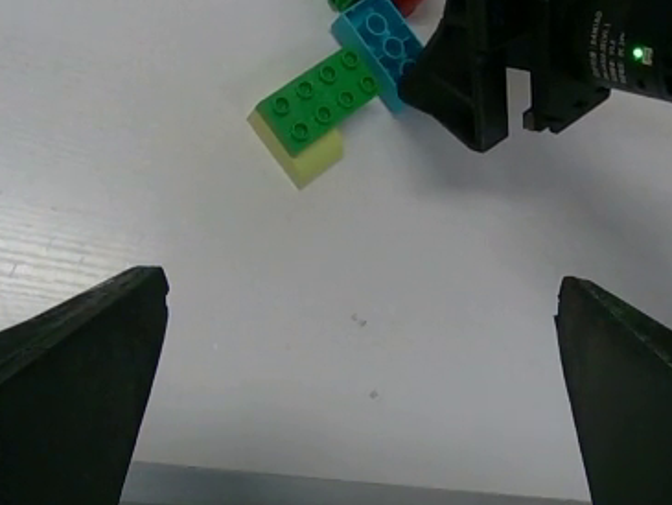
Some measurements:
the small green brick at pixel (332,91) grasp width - 3.1 cm.
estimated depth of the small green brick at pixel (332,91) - 37.9 cm.
